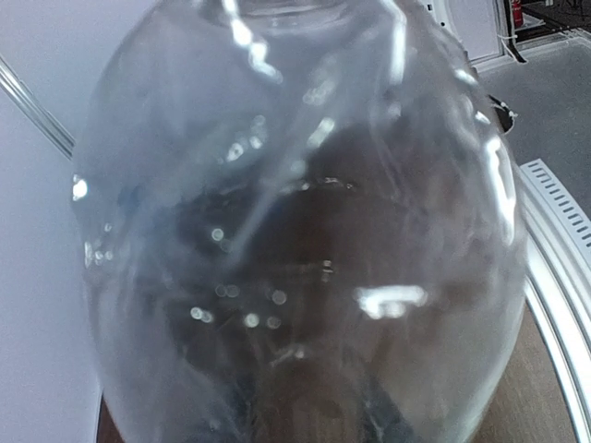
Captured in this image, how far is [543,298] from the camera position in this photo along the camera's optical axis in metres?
0.26

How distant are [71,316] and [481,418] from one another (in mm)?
701

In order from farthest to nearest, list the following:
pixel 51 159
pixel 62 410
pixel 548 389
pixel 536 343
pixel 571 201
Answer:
pixel 51 159
pixel 62 410
pixel 571 201
pixel 536 343
pixel 548 389

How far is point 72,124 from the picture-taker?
57.6 cm

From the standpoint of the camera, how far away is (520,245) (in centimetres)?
30.1

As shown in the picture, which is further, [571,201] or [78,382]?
[78,382]

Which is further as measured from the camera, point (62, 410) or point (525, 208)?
point (62, 410)

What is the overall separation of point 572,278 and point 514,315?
8.5cm

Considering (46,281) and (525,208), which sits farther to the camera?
(46,281)

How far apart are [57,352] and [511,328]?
719mm

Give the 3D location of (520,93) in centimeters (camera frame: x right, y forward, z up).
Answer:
(39.8, 43.6, 25.1)

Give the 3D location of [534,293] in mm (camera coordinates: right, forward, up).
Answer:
(248, 266, -68)

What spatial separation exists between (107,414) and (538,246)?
72.2 cm

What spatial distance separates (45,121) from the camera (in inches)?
21.15

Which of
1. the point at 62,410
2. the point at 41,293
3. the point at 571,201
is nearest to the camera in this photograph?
the point at 571,201

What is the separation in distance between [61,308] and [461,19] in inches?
39.17

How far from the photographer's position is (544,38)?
1.636 feet

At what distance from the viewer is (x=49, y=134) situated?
55.4 cm

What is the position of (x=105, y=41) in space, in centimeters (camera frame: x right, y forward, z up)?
(-39.1, 45.0, 37.5)

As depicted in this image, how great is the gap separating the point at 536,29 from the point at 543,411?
0.85 meters

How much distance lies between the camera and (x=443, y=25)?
31.4cm

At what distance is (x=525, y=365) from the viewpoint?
0.23 meters

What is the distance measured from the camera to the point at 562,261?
265 mm
